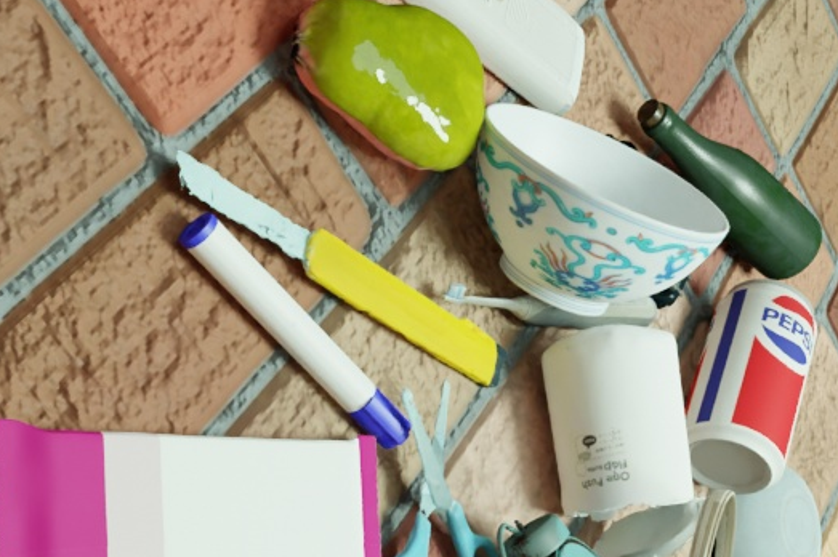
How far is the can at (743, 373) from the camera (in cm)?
94.8
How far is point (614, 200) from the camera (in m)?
0.762
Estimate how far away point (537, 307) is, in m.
0.820
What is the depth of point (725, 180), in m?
0.950
